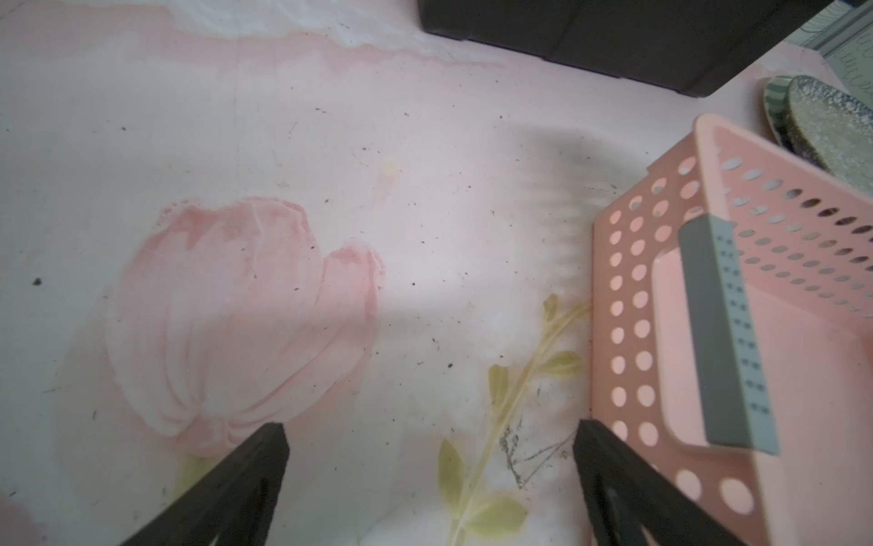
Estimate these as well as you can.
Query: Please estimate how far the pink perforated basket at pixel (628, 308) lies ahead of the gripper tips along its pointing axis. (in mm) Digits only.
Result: 72
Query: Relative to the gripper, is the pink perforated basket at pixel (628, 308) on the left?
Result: No.
